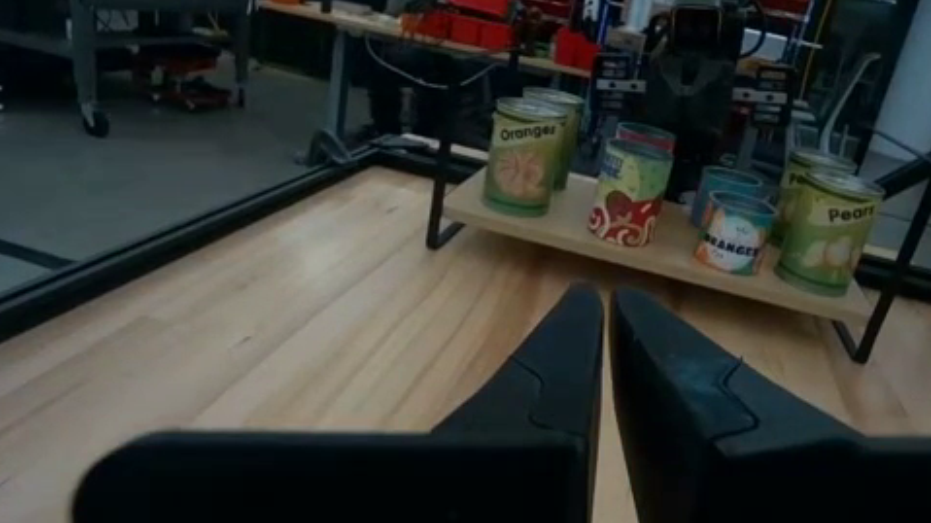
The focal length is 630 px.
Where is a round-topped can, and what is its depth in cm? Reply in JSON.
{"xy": [525, 144], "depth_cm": 57.5}
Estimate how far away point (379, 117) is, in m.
3.965
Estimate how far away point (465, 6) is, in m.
3.319
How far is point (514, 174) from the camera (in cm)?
58.6
